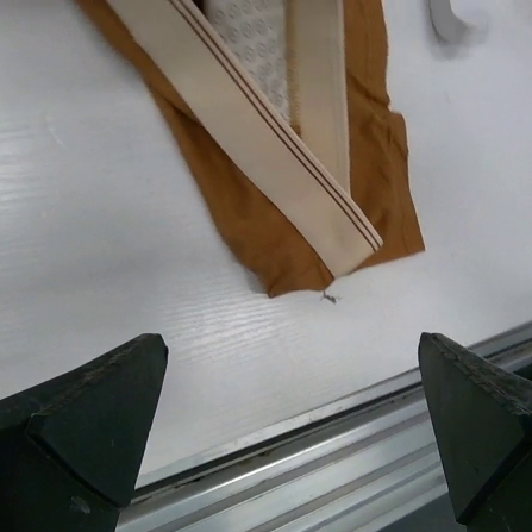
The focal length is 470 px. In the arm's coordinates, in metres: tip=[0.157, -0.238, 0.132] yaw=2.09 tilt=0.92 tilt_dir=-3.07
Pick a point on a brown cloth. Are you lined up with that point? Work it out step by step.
Brown cloth: pixel (256, 231)
Spot straight below the gripper: (186, 305)
Error right in the image ≈ 0.038 m
Error up in the image ≈ 0.040 m
Image right, in the arm's axes = (cos(yaw), sin(yaw)) = (cos(2.09), sin(2.09)) = (-0.496, 0.868)
Image up, in the arm's axes = (-sin(yaw), cos(yaw)) = (-0.868, -0.496)
Move = error right × image right + error up × image up = 0.038 × (-0.496, 0.868) + 0.040 × (-0.868, -0.496) = (-0.054, 0.013) m
New position = tip + move = (0.157, -0.238) + (-0.054, 0.013) = (0.103, -0.225) m
Length of the move = √((-0.054)² + 0.013²) = 0.056 m
Lined up (within 0.02 m)? 0.056 ≥ 0.02, so no
